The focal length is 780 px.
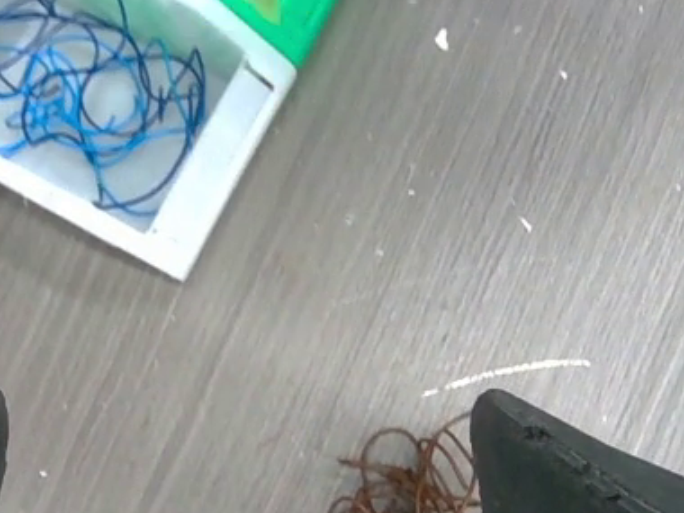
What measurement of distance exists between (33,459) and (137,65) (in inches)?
8.71

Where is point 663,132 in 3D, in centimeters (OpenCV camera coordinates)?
(15.3, -5.9, 39.9)

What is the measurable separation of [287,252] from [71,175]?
5.08 inches

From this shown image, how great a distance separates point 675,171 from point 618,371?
100 mm

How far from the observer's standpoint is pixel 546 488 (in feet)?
0.369

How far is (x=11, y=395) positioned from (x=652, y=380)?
322 mm

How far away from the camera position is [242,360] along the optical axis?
0.393m

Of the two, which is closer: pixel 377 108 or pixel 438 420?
pixel 438 420

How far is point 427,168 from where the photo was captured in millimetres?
406

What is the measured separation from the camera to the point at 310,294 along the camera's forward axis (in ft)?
1.303

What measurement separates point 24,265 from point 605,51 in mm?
323

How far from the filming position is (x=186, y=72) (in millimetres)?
420

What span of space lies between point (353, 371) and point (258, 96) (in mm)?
143

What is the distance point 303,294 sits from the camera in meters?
0.397

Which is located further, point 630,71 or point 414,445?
point 630,71

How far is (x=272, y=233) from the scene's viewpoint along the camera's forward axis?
40.5 centimetres

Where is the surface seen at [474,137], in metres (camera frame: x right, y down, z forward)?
(0.065, -0.059, 0.407)

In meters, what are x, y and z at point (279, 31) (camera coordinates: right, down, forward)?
(-0.031, -0.108, 0.381)

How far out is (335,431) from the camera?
0.382m

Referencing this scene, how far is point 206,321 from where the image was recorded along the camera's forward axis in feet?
1.309
